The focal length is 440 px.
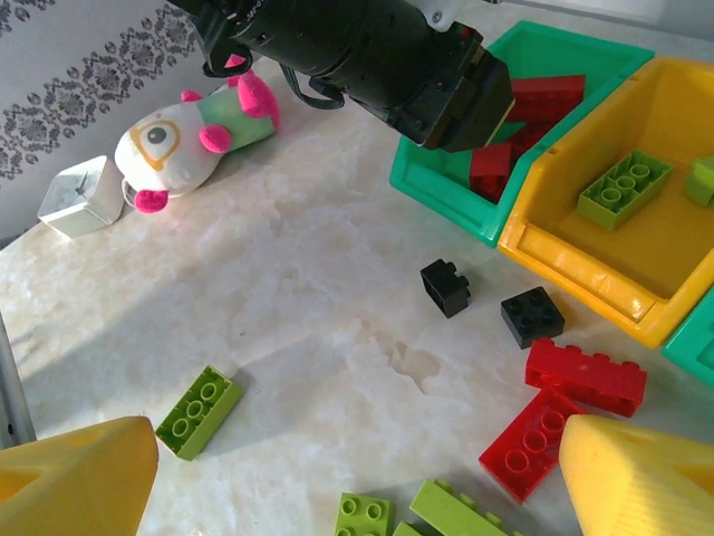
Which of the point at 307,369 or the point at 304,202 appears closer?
the point at 307,369

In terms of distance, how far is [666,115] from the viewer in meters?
0.333

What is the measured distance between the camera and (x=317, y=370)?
34.6 centimetres

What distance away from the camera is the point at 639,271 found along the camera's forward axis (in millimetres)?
310

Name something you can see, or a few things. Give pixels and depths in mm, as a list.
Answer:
- orange-yellow plastic bin (580, 274): 284 mm
- long lime green brick (199, 410): 341 mm

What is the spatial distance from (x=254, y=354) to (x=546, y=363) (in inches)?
8.92

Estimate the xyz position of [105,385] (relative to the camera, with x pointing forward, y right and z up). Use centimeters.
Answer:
(39.6, -22.9, -10.3)

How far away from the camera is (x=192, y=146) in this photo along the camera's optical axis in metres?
0.473

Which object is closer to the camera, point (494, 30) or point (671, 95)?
point (671, 95)

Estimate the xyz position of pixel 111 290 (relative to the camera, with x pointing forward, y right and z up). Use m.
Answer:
(0.464, -0.262, -0.019)

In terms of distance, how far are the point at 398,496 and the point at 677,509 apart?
9.62 inches

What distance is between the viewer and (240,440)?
0.331 meters

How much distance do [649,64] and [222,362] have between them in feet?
1.321

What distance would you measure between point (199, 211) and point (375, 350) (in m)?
0.279

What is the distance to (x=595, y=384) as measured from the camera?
255mm

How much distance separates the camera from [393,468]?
0.290 m

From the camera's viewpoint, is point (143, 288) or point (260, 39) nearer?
point (260, 39)

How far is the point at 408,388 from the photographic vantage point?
317mm
